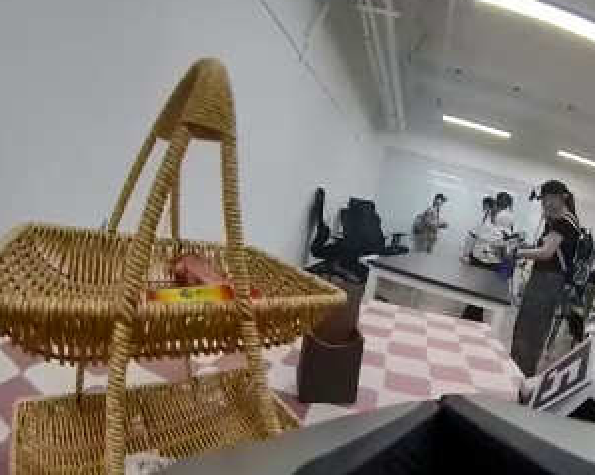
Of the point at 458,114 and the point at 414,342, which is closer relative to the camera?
the point at 414,342

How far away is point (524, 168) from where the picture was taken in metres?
3.776

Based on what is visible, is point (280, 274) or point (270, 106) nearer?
point (280, 274)

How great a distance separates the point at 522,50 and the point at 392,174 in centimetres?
276.8

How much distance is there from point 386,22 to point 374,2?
0.778 feet

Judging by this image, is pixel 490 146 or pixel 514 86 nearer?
pixel 514 86

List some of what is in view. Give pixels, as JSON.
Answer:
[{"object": "basket", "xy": [90, 290]}]

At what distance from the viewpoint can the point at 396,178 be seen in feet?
15.848

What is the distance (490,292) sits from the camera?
1.249 metres

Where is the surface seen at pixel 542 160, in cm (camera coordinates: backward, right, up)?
(-363.7, 374.5, 134.0)

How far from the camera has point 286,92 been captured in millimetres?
2422

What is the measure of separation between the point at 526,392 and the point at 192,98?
282mm

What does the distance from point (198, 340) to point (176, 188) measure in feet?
0.503

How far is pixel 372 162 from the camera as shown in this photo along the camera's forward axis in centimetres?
493.8

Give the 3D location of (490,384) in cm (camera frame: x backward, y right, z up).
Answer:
(-44.4, 33.5, -28.4)

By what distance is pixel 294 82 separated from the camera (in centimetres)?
248.0

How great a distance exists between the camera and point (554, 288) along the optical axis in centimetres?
145.8

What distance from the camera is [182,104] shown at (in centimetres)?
22.6
